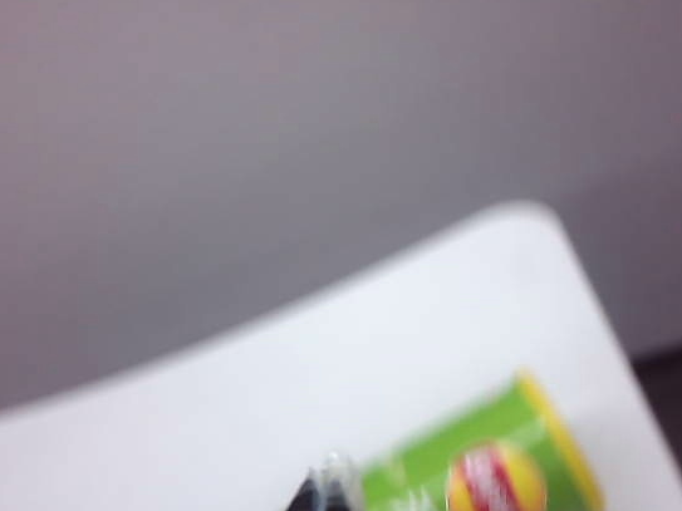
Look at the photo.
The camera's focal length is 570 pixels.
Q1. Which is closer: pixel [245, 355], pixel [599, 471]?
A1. pixel [599, 471]

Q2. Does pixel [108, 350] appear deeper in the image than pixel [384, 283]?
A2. yes

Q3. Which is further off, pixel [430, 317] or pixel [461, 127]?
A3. pixel [461, 127]

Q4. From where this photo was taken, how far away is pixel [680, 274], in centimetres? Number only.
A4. 93.3

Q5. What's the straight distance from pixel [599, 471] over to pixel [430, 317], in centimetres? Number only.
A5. 16.9

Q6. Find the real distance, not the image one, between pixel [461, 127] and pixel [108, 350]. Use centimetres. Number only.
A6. 74.7

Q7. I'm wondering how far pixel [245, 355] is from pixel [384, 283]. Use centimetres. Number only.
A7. 13.9

